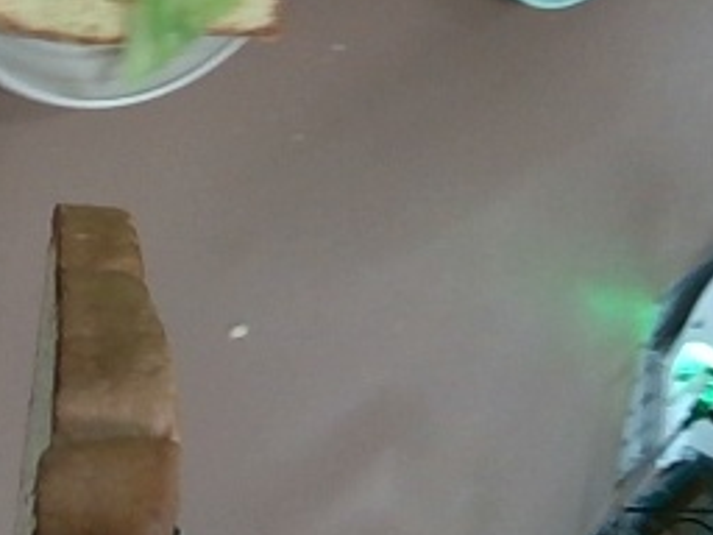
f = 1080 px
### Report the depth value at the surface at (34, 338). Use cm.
About 46.7cm.

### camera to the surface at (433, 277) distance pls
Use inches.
Approximately 27.3in.

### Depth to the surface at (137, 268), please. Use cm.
The surface at (137, 268) sits about 18.2cm away.

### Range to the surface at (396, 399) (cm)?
It's about 72.6cm away.

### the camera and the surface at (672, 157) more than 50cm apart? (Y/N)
Y

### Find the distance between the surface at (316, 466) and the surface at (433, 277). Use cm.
It's about 13.8cm.

